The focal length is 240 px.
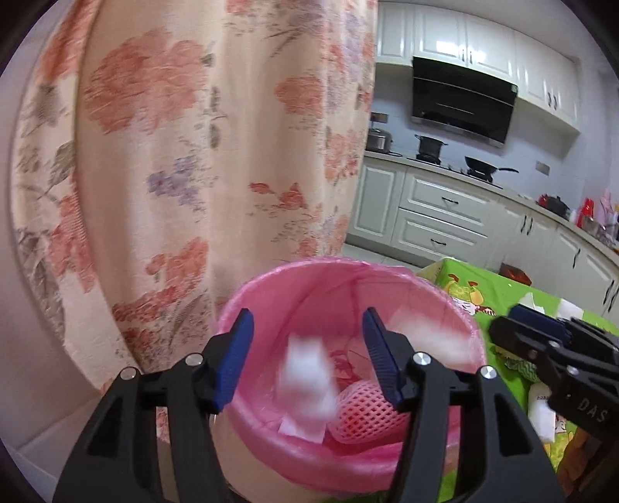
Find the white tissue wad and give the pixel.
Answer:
[306,372]

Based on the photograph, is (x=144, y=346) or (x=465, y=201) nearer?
(x=144, y=346)

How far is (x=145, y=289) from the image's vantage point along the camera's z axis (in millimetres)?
168

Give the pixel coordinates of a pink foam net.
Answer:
(368, 410)

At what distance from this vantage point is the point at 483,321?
11.87 inches

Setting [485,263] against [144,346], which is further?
[485,263]

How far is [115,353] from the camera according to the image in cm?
14.1

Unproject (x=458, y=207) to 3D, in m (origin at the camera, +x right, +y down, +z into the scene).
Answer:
(1.069, -0.338, 1.431)

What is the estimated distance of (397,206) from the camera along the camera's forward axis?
65.55 inches

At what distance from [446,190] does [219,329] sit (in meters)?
1.72

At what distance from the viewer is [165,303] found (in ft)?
0.63

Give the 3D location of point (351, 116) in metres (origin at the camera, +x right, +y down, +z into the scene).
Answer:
(0.103, -0.326, 0.488)

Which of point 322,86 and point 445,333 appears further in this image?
point 322,86

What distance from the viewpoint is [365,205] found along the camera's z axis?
1792 millimetres

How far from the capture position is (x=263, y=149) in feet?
0.97

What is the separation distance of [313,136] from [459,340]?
31.8 centimetres

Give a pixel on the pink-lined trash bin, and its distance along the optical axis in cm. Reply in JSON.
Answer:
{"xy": [348, 271], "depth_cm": 28.5}

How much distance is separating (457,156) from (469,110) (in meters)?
0.45

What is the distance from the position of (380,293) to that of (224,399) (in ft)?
0.81

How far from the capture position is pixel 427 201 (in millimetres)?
1535
